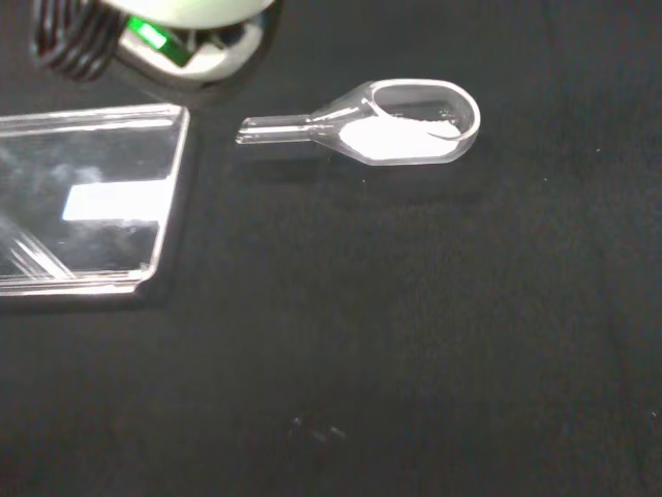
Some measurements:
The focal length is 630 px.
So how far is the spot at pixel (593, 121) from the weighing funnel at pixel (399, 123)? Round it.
around 8 centimetres
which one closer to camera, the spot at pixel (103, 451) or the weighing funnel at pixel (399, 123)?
the spot at pixel (103, 451)
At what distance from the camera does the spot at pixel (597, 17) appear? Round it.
around 30 centimetres
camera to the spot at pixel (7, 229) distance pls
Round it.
around 29 centimetres
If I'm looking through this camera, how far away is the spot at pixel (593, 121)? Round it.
around 27 centimetres
